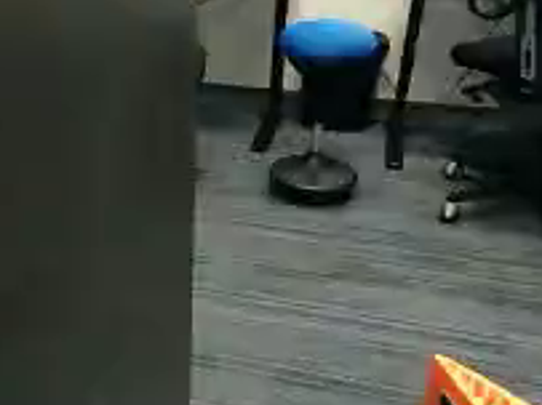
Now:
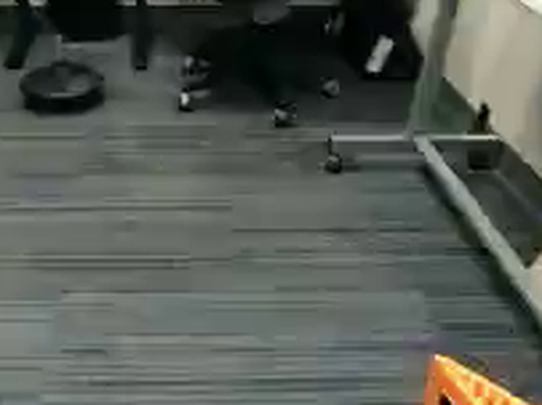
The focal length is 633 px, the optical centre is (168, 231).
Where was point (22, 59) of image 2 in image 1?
[268, 143]
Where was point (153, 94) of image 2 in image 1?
[411, 199]
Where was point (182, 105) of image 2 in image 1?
[446, 216]
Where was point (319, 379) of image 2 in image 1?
out of view
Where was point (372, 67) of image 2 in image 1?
out of view
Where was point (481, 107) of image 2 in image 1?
out of view
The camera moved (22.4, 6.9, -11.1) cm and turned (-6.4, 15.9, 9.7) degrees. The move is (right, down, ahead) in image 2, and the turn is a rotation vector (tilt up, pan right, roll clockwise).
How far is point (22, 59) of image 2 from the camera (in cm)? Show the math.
Same point in image 1: (268, 143)
Lens distortion: small
Without the rotation = (268, 143) rotated by (6.4, -15.9, -9.7) degrees = (69, 69)
Parallax in x = 69 - 22 = 47 px
Pixels from centre = 69 - 168 = -99 px
Depth = (focal length * move right - pixels from centre * move ahead) / parallax = (633 * 22.4 - (-99) * (-11.1)) / 47 = (14179.2 - 1098.9) / 47 = 13080.3 / 47 = 278.3 cm
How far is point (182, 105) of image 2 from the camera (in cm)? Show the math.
Same point in image 1: (446, 216)
Lens distortion: small
Without the rotation = (446, 216) rotated by (6.4, -15.9, -9.7) degrees = (246, 119)
Parallax in x = 246 - 182 = 64 px
Pixels from centre = 246 - 168 = 78 px
Depth = (focal length * move right - pixels from centre * move ahead) / parallax = (633 * 22.4 - 78 * (-11.1)) / 64 = (14179.2 - (-865.8)) / 64 = 15045 / 64 = 235.1 cm
